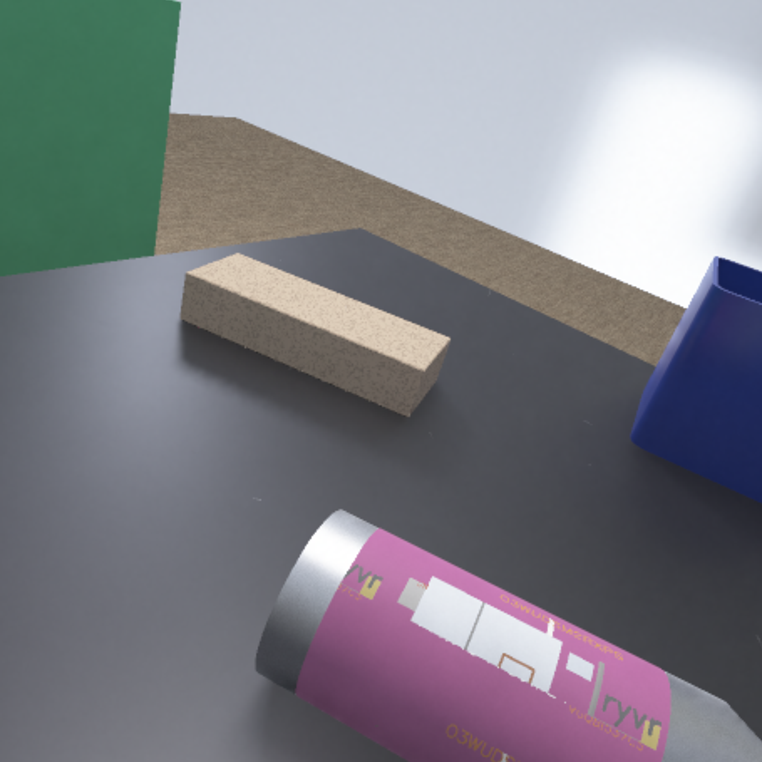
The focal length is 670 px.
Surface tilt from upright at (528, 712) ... 46°
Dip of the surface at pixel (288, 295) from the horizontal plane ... 0°
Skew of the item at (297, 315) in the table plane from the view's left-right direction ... 21°
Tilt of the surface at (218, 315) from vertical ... 0°
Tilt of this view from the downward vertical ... 63°
